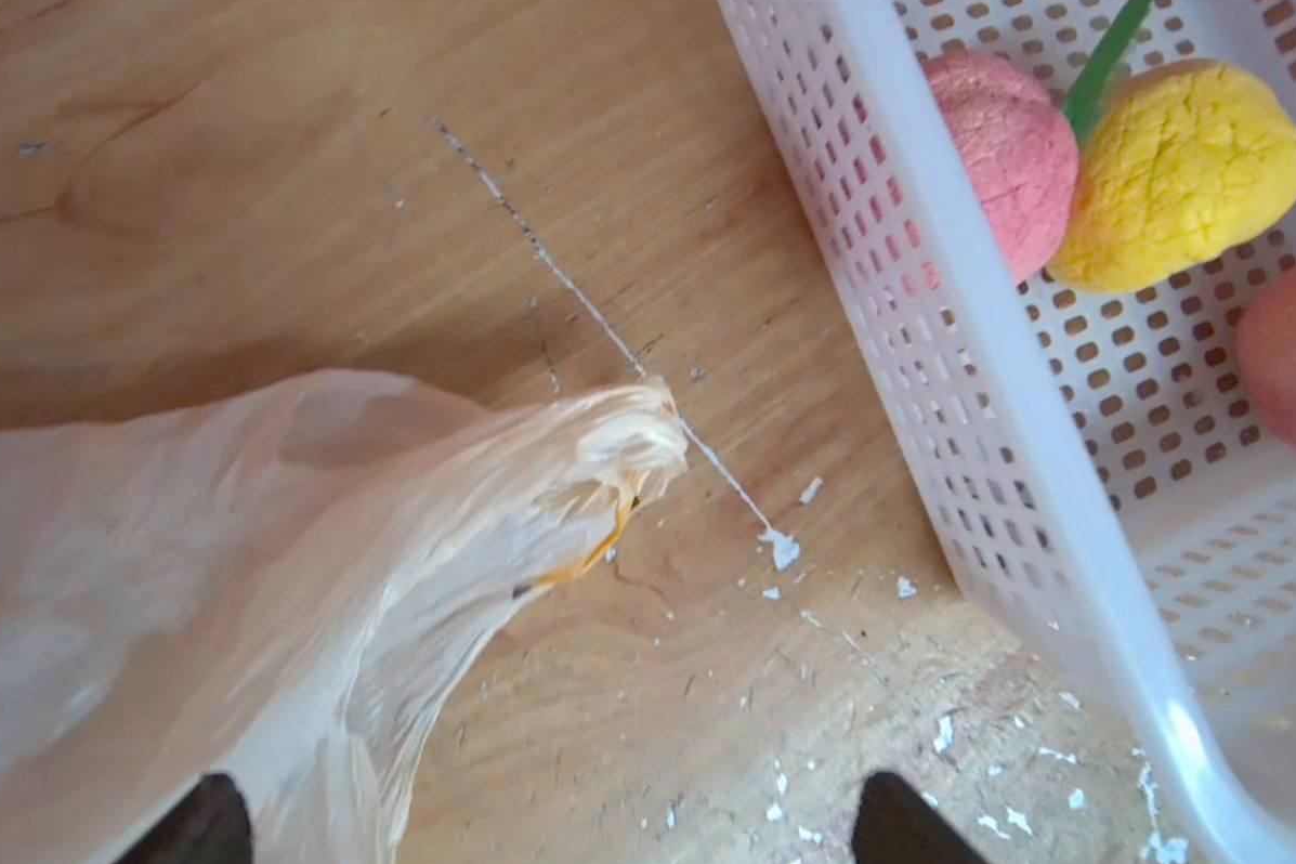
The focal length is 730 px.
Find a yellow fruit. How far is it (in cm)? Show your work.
Location: (1192, 158)
Edges: (1127, 84), (1202, 261)
Apparent size = sqrt((1202 - 1127)^2 + (261 - 84)^2) = 192 px
Physical size: about 5.2 cm
Distance = focal length * physical size / apparent size = 730 * 5.2 / 192 = 19.8 cm
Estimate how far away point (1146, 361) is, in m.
0.257
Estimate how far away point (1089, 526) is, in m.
0.140
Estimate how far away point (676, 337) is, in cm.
24.2
